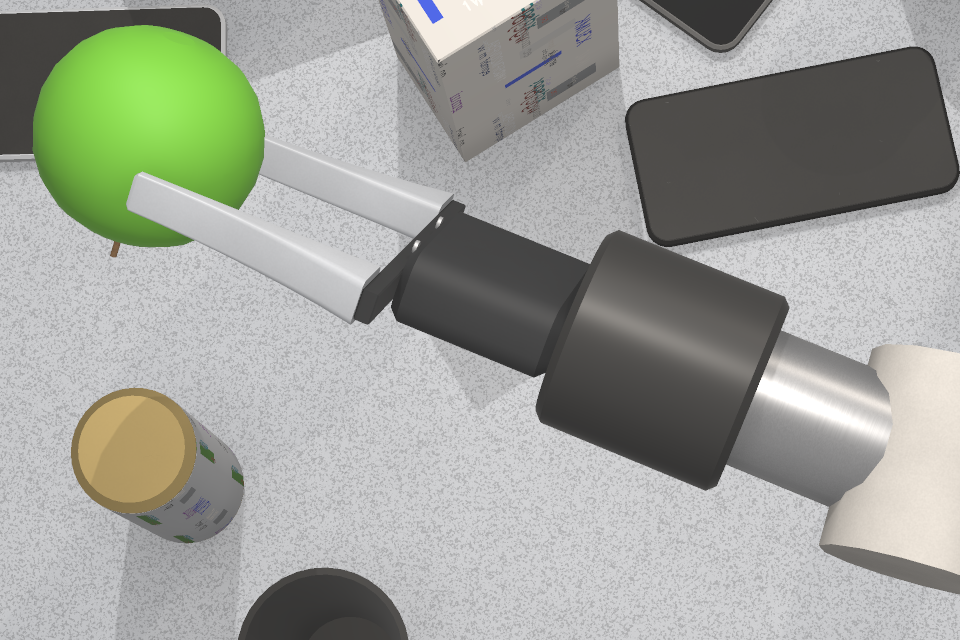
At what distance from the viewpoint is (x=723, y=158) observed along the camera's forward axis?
3.789 ft

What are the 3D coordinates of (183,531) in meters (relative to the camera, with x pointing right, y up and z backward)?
(-0.133, -0.095, -1.097)

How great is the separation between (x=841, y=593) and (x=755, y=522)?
0.166 feet

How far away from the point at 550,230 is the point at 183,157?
338 mm

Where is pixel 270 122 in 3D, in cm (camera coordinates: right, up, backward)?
(-10.1, 9.5, -118.1)

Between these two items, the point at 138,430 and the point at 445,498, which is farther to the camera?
the point at 445,498

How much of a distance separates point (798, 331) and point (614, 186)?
111 mm

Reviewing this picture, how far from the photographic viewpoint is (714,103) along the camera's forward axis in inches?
45.68

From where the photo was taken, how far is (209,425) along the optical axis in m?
1.155

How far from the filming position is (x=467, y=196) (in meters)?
1.168

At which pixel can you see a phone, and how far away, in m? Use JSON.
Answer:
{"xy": [791, 146], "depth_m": 1.154}

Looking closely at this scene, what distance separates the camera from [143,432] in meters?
1.020

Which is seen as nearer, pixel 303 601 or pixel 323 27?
pixel 303 601

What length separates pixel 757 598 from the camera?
1123 millimetres

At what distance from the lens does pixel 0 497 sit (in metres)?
1.155

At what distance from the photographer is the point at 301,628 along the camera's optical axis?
1107 millimetres

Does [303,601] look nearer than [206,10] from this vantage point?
Yes

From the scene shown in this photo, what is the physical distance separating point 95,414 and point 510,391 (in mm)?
216
